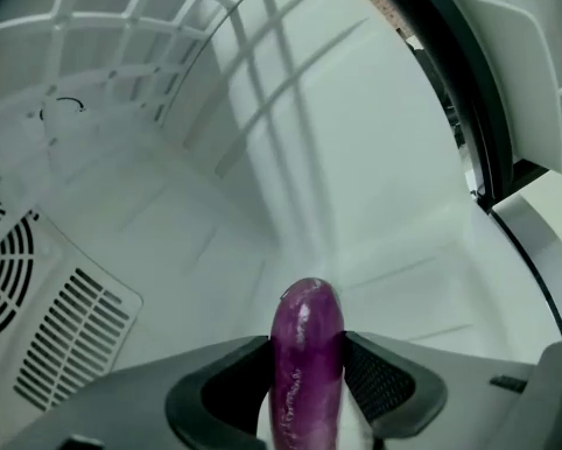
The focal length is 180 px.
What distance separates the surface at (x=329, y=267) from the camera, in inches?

That's 8.0 in.

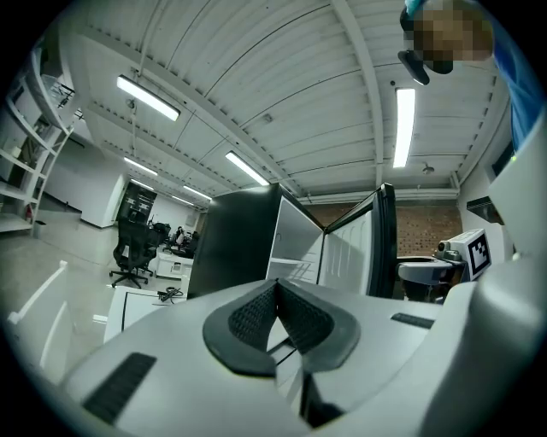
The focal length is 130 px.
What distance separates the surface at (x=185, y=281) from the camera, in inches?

That's 23.6 in.

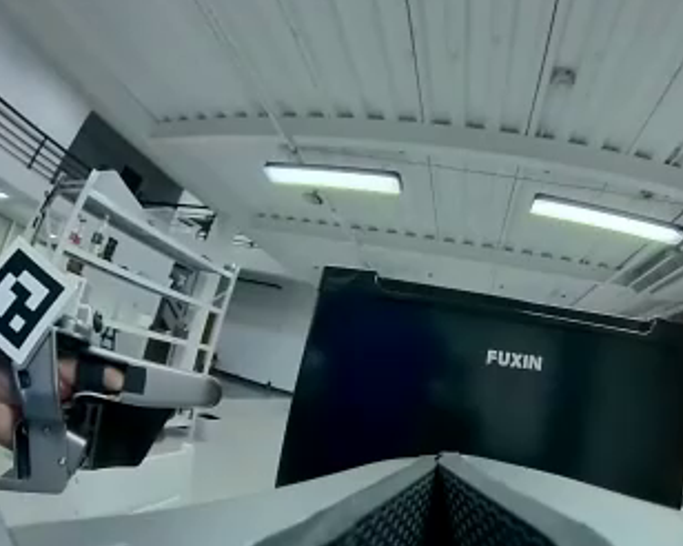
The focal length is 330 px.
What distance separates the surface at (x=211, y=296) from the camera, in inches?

That's 166.2 in.

